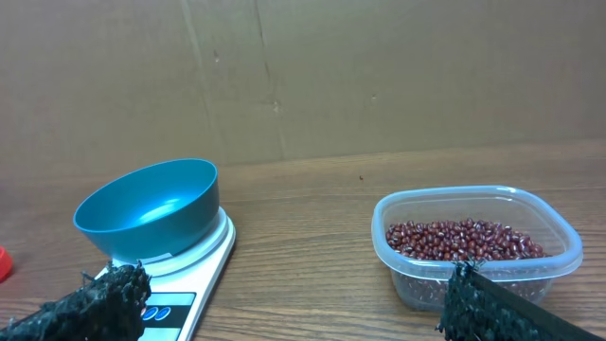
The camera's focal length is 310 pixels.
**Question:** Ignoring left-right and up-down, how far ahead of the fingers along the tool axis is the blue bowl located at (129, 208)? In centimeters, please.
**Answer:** 28.7 cm

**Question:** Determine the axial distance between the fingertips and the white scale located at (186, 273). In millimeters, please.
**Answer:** 193 mm

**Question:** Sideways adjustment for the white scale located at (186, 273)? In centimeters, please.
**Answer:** 13.0 cm left

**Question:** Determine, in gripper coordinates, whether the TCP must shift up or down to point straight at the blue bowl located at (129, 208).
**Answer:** down

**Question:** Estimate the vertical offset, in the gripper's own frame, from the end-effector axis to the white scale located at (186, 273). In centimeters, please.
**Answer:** 17.9 cm down

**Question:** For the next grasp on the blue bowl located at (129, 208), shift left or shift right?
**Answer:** left

